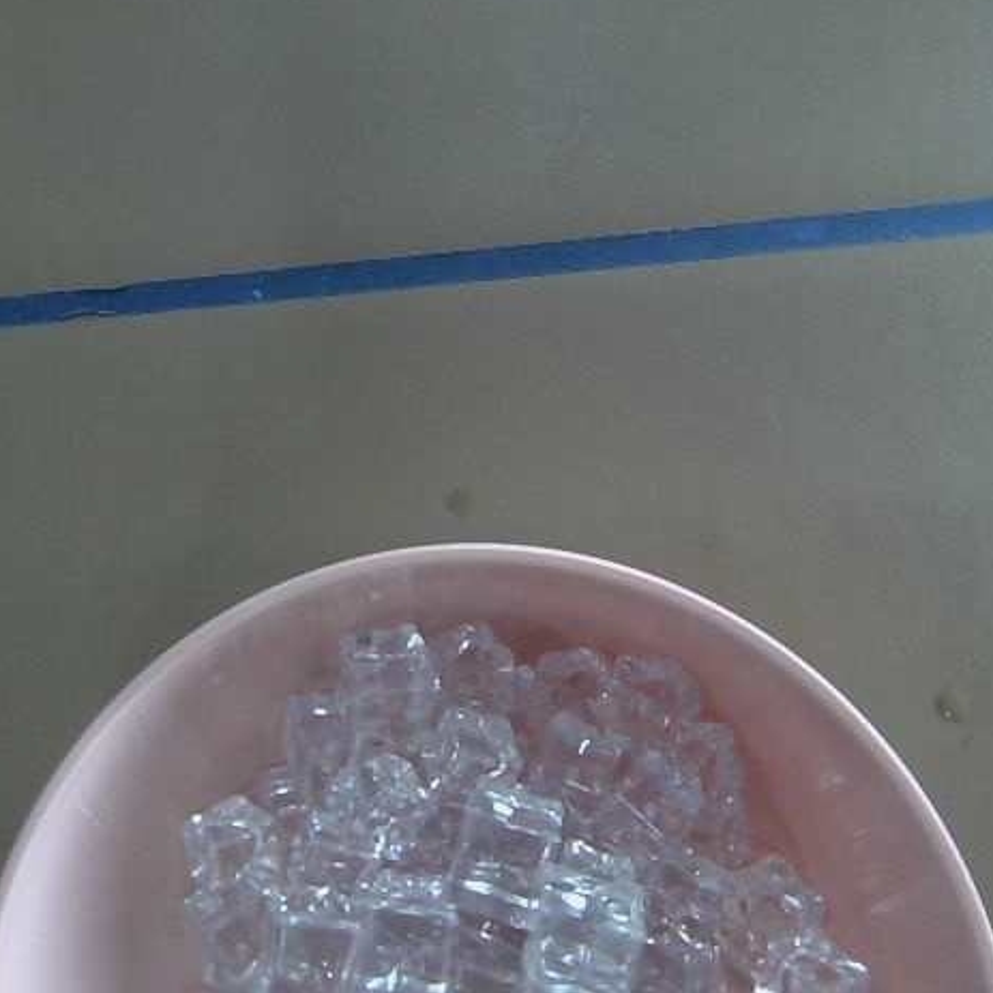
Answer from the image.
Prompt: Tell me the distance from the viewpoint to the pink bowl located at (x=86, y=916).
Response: 0.22 metres

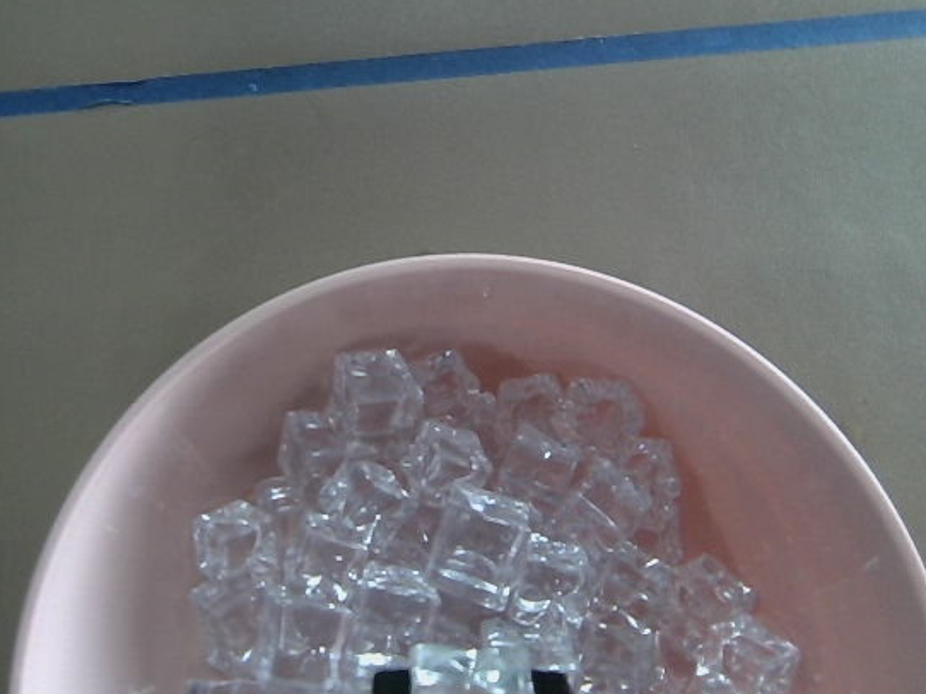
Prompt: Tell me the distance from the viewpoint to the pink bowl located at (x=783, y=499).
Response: 0.20 metres

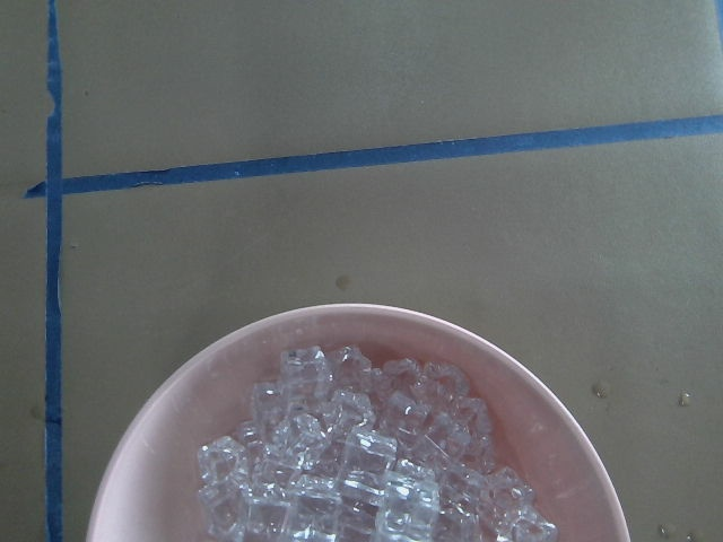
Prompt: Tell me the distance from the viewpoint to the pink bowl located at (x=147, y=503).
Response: 0.23 metres

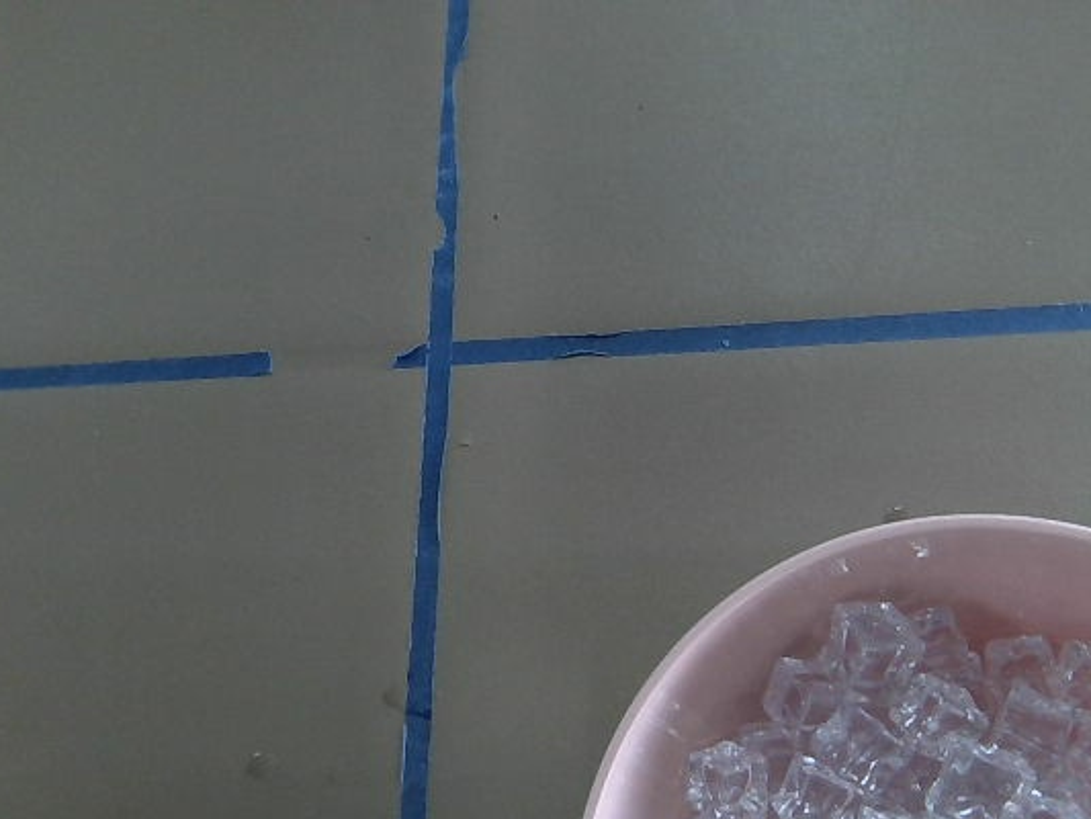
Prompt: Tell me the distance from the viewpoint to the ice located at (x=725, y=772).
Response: 0.29 metres

